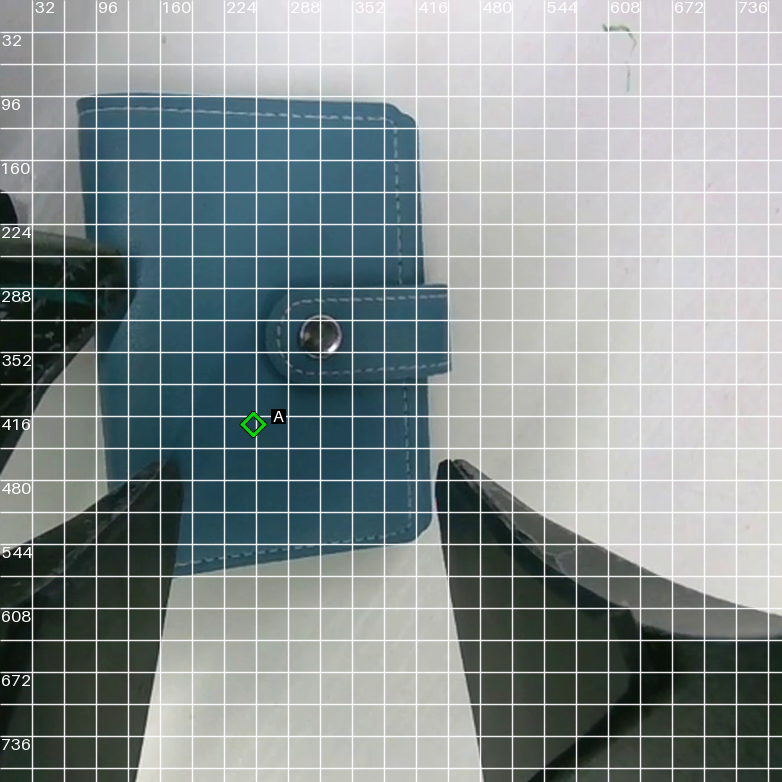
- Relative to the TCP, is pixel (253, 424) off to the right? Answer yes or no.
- No
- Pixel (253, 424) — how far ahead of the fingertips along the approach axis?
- About 1.3 centimetres
